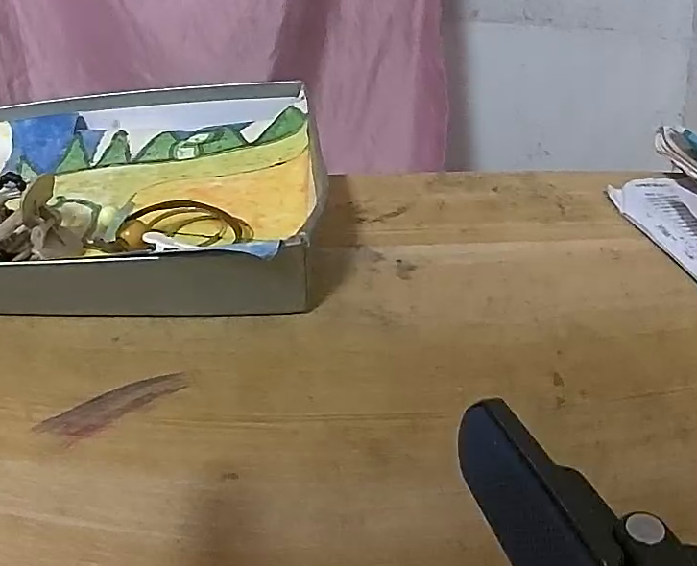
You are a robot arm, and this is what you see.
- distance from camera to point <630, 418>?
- 20.8cm
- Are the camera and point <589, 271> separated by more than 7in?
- yes
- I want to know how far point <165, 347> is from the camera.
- 24.0cm
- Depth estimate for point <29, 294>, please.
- 24.0cm
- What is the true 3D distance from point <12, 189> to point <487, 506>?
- 30.4cm
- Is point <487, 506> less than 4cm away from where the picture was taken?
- no
